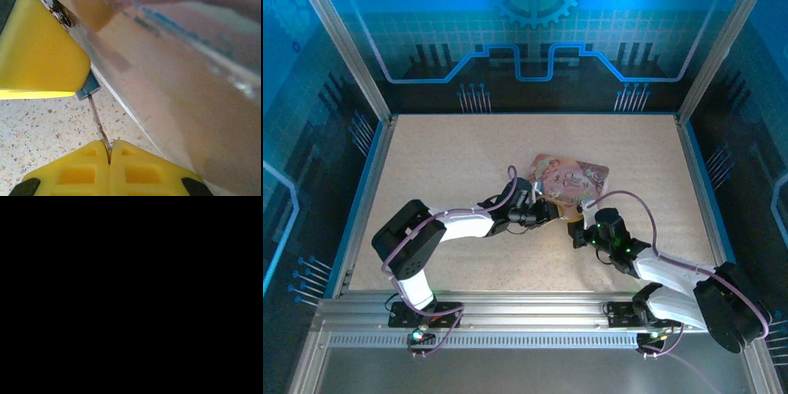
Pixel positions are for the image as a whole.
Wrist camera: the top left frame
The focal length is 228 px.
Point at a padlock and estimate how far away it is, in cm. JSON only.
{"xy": [89, 86], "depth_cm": 9.8}
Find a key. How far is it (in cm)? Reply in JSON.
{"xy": [95, 119], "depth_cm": 17.7}
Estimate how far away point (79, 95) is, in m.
0.101
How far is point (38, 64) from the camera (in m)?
0.079
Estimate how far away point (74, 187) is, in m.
0.060
